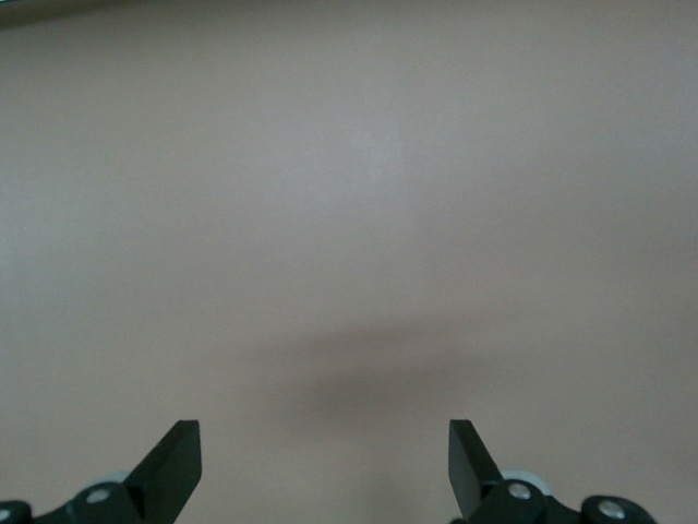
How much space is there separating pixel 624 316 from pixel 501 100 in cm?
35.6

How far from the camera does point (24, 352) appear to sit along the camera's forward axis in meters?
0.652

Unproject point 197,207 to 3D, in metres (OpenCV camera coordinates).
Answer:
(-0.227, -0.086, 0.619)

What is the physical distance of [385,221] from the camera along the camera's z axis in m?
0.610

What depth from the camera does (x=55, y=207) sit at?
62.8cm

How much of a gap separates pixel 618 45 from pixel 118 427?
922mm

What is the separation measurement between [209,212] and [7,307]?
35.5 centimetres

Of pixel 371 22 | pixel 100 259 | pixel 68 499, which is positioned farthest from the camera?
pixel 68 499

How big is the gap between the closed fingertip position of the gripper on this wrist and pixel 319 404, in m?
0.499

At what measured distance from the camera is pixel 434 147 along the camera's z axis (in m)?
0.597

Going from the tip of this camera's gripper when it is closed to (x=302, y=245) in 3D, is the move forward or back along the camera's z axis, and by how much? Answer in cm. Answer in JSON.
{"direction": "forward", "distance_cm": 45.4}

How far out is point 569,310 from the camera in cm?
61.1

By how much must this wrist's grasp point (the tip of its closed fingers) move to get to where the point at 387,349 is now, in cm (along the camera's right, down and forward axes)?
(6.3, 6.1, 46.3)

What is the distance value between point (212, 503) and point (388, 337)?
38.7cm

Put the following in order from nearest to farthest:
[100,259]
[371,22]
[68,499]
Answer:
[371,22], [100,259], [68,499]

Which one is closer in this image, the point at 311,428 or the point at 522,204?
the point at 522,204

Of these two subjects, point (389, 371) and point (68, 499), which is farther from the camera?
point (68, 499)

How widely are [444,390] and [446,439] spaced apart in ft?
0.253

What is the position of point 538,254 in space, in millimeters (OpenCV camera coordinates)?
(267, -17, 605)

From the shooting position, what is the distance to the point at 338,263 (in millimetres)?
619

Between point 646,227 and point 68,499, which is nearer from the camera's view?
point 646,227

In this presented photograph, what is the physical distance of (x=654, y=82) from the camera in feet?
1.890

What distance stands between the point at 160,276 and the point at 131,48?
1.085ft

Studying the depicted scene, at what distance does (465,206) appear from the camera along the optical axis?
1.977 feet

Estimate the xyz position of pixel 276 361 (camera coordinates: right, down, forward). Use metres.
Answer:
(-0.114, 0.143, 0.636)

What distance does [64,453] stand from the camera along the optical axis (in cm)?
66.5

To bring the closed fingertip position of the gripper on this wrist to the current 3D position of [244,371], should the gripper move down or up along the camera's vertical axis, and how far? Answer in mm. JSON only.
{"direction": "down", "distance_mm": 97}
